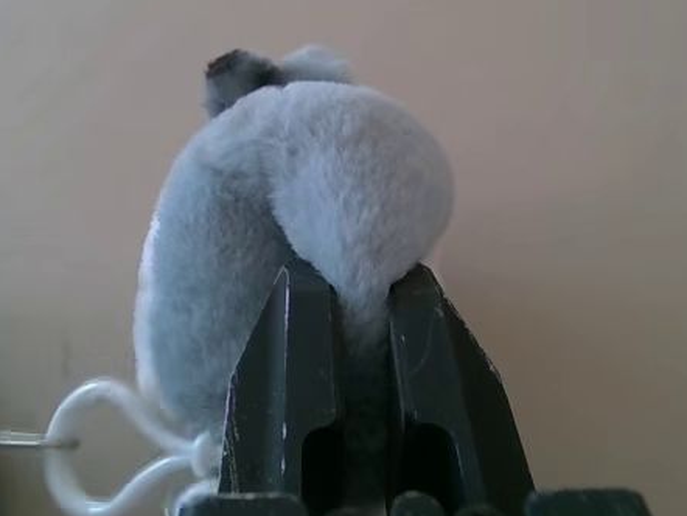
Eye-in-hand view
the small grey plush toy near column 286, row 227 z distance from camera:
0.11 m
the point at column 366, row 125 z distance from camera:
0.11 m
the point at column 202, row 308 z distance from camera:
0.11 m
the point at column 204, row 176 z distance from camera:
0.11 m
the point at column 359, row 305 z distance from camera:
0.10 m
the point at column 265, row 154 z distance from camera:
0.11 m
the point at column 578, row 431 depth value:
0.13 m
